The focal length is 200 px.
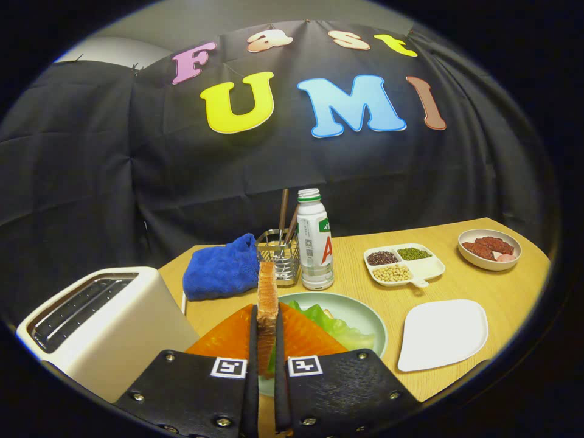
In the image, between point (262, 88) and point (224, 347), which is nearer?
point (224, 347)

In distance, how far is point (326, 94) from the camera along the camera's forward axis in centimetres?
60.4

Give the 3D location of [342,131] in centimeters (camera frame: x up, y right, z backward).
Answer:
(35.6, 18.7, -63.5)

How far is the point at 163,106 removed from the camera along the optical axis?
2.185 feet

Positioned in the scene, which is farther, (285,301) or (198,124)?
(198,124)

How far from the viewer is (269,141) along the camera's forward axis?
2.222ft

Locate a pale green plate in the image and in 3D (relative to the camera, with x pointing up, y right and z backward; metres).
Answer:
(359, 313), at (-0.154, 0.102, -0.247)

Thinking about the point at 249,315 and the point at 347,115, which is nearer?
the point at 249,315

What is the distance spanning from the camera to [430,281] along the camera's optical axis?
30.4 centimetres

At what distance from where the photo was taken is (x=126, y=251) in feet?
2.331

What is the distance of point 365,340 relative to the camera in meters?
0.180

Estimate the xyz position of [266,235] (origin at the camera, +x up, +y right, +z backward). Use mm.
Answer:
(-42, -57, -450)

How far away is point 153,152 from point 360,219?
0.967 meters

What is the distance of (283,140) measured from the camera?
672 mm

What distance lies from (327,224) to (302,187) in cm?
38.7

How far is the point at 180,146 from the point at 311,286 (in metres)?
0.801

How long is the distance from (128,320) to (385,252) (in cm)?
49.4

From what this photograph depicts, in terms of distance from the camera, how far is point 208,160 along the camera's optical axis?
71.6cm

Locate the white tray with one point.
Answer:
(441,333)

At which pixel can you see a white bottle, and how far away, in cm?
(315, 240), 34.2 cm

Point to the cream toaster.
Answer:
(107, 325)

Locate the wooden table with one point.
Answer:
[487, 286]

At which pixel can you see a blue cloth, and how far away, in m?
(221,267), 0.386 m
